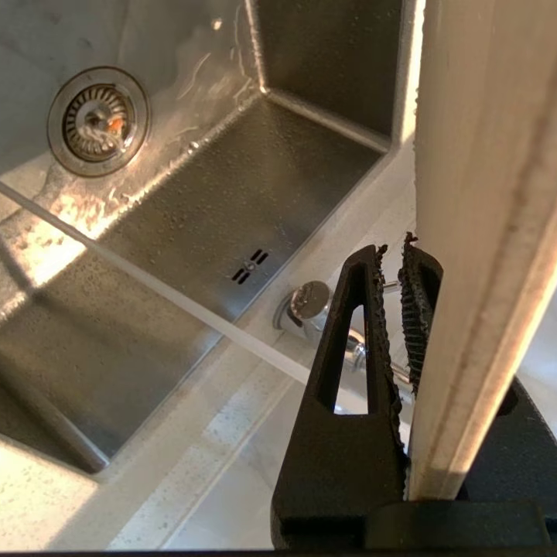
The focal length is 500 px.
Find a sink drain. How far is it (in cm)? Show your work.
Location: (97, 114)
Endpoints: (97, 67), (97, 175)
Size in the image = 175 - 67 = 108 px
Physical size: about 11.1 cm
Distance = focal length * physical size / size in the image = 500 * 11.1 / 108 = 51.4 cm
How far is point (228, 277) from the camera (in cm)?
55.5
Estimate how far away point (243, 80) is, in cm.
65.3
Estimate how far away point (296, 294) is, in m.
0.538
